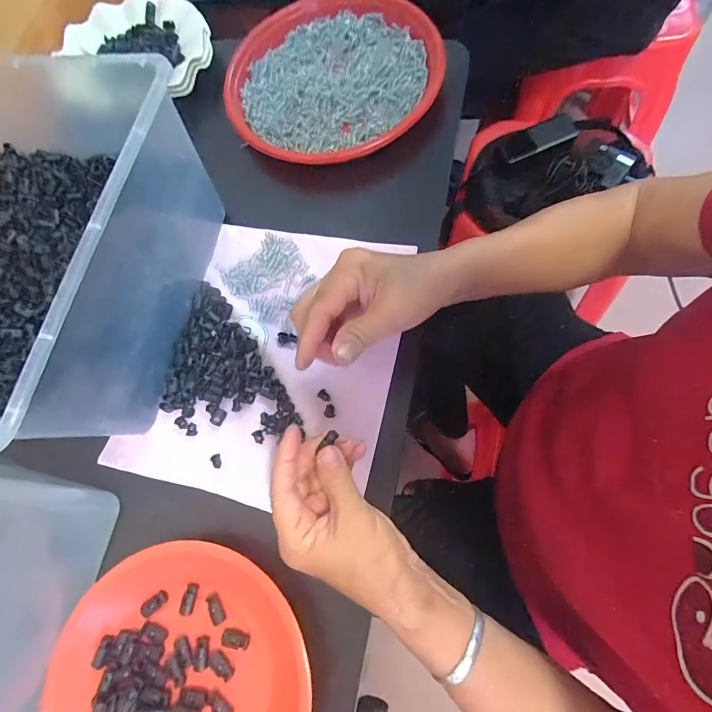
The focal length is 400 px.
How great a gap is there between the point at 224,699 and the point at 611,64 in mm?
1136

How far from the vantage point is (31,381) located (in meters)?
0.234

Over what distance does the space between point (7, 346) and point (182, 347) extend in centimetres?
14.6

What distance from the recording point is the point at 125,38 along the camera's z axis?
499mm

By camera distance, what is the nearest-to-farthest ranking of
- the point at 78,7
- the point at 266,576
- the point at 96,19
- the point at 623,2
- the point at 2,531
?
the point at 266,576 < the point at 2,531 < the point at 96,19 < the point at 78,7 < the point at 623,2

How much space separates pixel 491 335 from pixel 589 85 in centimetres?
63.2

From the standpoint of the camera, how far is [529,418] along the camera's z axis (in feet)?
1.439

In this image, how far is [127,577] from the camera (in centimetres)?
31.1

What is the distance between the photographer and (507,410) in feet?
1.932

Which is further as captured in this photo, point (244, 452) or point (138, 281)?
point (138, 281)

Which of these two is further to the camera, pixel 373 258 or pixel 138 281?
pixel 138 281

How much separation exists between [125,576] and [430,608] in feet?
0.763

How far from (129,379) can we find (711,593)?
436 mm

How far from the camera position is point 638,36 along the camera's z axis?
2.417 ft

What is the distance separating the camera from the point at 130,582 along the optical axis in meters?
0.312

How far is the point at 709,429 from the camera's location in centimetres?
22.5

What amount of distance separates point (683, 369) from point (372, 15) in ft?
1.619

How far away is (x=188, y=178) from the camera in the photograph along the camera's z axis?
37.3 centimetres

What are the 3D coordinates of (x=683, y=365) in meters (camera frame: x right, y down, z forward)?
(0.229, 0.007, 0.273)

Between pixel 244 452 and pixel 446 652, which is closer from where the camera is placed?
pixel 446 652

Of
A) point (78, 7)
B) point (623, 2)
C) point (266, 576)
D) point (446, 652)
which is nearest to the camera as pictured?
point (446, 652)

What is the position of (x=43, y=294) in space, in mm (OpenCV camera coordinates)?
(-295, -58, 380)

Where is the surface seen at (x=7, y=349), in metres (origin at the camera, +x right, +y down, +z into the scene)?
(-0.307, -0.006, 0.355)
